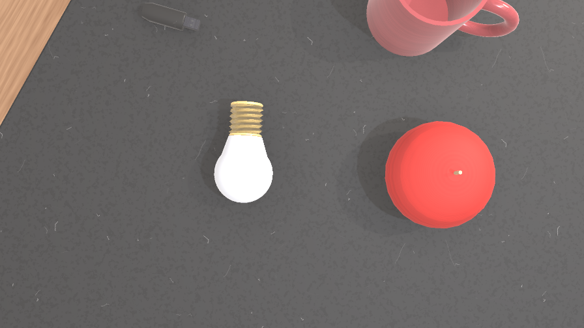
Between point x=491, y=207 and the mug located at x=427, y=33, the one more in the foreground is the mug located at x=427, y=33.
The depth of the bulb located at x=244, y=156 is 0.447 m.
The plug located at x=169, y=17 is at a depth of 0.477 m.
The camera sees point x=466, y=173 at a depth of 0.423 m.
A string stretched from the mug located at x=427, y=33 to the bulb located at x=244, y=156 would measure 0.159 m.
